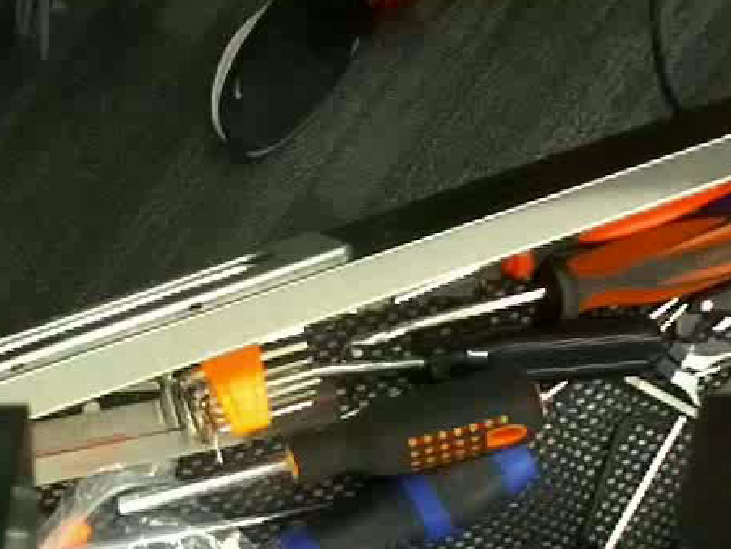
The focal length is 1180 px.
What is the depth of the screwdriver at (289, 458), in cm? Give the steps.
True span ≈ 17.2 cm
Endpoints: (123, 497), (541, 400)
Apparent span = √((541 - 123)² + (497 - 400)²) = 429 px
Distance from the camera = focal length · true span / apparent span = 1180 · 17.2 / 429 = 47.3 cm
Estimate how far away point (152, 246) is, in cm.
122.1
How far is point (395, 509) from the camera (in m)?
0.485
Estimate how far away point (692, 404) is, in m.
0.528
